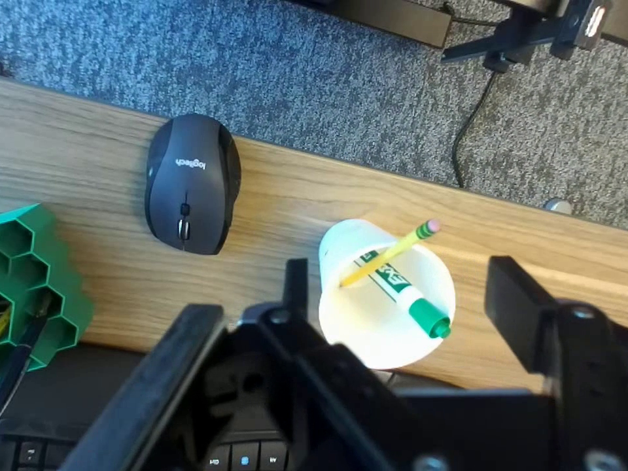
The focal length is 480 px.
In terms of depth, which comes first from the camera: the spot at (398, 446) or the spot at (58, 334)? the spot at (398, 446)
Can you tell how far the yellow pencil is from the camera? 291 millimeters
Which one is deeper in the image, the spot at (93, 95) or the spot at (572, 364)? the spot at (93, 95)
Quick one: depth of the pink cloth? not in frame
